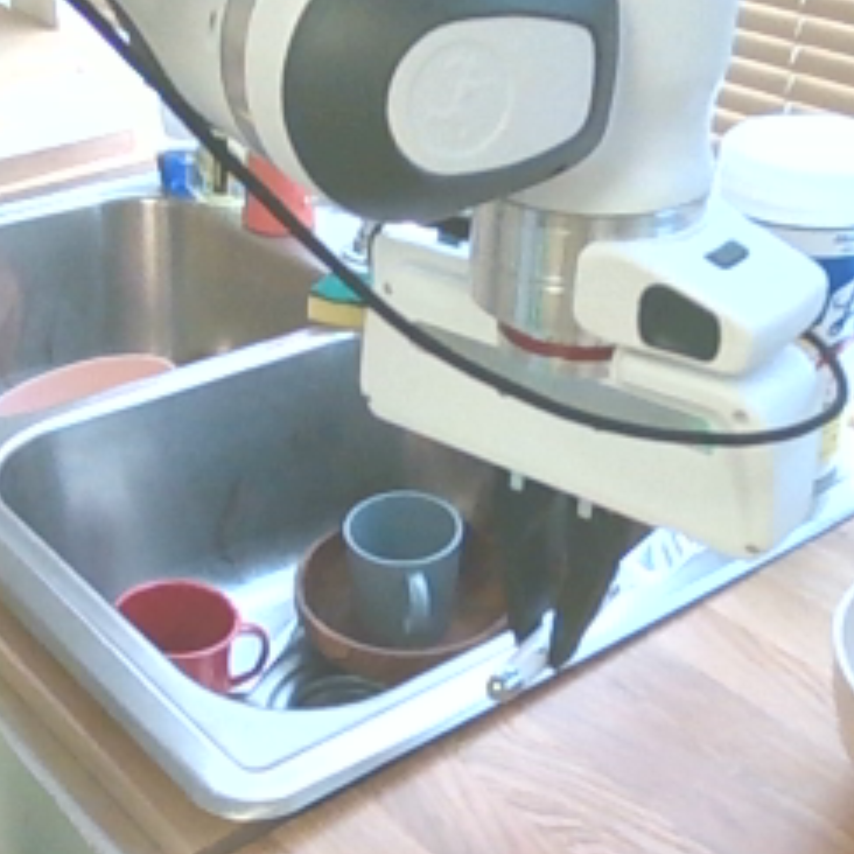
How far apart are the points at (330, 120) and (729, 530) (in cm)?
21.1
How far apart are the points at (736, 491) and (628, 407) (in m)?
0.051
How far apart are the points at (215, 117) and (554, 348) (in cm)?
14.5
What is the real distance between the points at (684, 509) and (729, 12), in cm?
16.9
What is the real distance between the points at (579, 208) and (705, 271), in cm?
4.7
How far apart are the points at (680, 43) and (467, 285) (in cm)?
13.2
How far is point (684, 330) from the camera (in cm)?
46.2
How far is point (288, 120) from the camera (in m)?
0.398
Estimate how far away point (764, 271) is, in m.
0.471
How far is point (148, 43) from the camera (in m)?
0.481
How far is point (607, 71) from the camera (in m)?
0.412
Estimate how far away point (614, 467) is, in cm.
52.6
